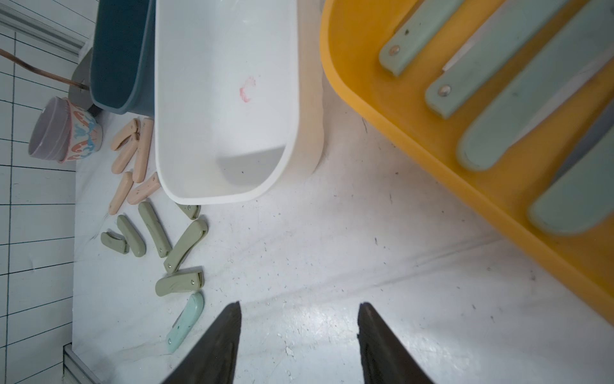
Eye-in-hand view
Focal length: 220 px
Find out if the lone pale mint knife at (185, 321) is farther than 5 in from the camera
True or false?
True.

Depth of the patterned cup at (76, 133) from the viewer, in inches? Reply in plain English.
From where the picture was taken, the patterned cup at (76, 133) is about 15.6 in away.

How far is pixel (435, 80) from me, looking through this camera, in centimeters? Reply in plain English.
Looking through the camera, pixel (435, 80) is about 14.1 cm away.

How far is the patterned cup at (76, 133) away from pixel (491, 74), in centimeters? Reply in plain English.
The distance from the patterned cup at (76, 133) to pixel (491, 74) is 59.1 cm.

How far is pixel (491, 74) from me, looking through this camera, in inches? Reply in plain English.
Measured from the camera, pixel (491, 74) is 4.9 in away.

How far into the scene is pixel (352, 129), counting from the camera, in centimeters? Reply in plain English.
From where the picture was taken, pixel (352, 129) is about 17.2 cm away.

